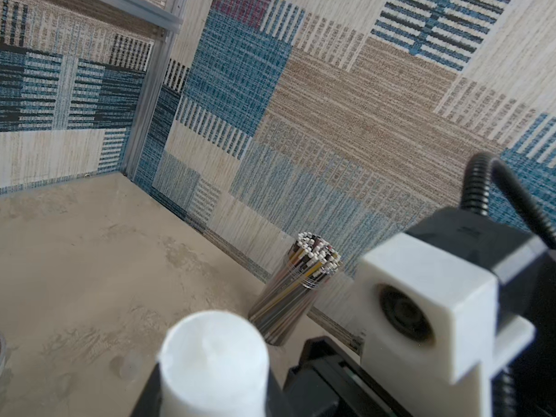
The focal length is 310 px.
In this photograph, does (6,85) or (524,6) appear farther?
(524,6)

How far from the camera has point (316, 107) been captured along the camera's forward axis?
651 millimetres

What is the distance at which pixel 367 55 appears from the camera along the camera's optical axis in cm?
60.6

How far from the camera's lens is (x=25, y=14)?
1.348 feet

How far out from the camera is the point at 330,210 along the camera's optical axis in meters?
0.694

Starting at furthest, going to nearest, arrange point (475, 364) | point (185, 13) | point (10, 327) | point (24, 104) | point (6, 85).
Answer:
point (185, 13) > point (24, 104) > point (6, 85) > point (10, 327) > point (475, 364)

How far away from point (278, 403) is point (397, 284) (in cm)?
5.0

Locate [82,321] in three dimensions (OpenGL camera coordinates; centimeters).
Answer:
(-27.9, -15.1, -38.9)

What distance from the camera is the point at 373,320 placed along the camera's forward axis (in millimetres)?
121

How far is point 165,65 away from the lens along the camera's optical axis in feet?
2.367

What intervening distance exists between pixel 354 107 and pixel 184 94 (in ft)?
1.290

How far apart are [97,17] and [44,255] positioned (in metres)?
0.429

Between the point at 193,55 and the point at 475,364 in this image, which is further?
the point at 193,55

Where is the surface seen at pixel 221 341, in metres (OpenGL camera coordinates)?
(-0.013, -0.028, -0.067)

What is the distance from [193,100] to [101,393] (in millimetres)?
601

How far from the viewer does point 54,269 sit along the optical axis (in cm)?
42.6

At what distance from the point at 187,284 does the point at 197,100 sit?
416mm

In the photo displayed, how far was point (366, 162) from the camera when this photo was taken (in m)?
0.652

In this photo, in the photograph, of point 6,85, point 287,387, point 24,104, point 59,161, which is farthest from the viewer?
point 59,161

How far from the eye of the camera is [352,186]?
67.1 cm

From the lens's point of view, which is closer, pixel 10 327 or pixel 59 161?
pixel 10 327

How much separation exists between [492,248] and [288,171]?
1.991 ft

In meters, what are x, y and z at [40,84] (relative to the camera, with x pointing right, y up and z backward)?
(-0.435, 0.215, -0.483)
